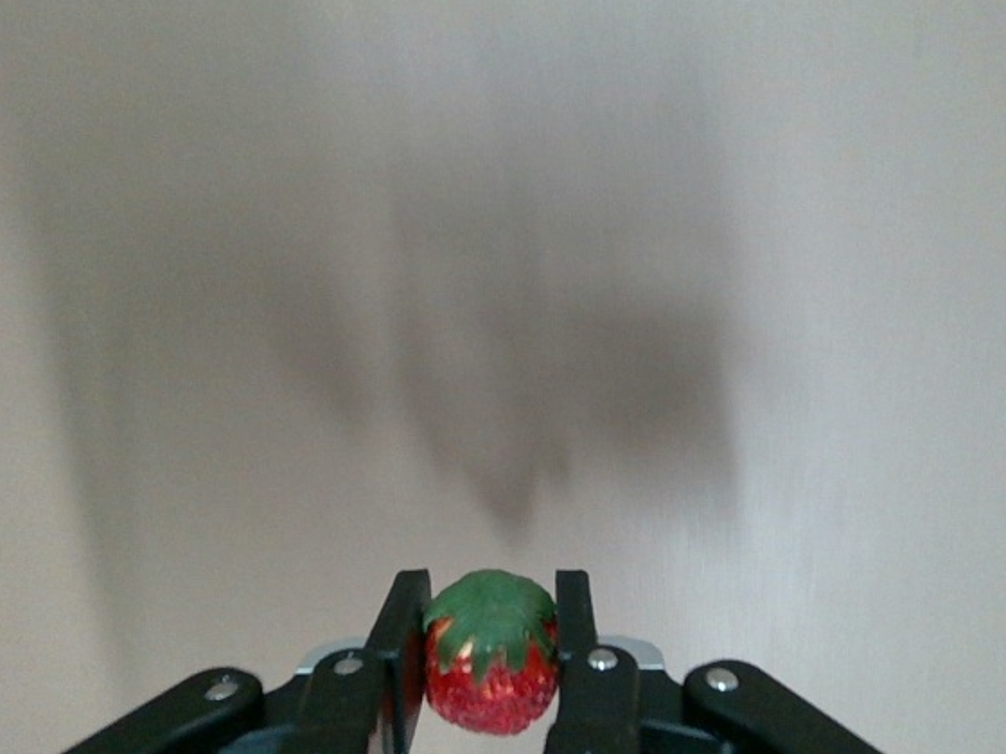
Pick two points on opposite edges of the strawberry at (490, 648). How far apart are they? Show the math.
Real size: about 3.1 cm
Endpoints: (489, 569), (493, 733)
Size in the image = sqrt((493 - 489)^2 + (733 - 569)^2) = 164 px
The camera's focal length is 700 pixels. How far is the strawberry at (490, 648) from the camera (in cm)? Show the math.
Depth = focal length * real size / size in the image = 700 * 3.1 / 164 = 13.2 cm
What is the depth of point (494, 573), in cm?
14.6
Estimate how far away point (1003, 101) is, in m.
0.185
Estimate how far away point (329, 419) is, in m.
0.223
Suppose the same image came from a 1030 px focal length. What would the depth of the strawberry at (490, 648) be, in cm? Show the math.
Depth = focal length * real size / size in the image = 1030 * 3.1 / 164 = 19.5 cm
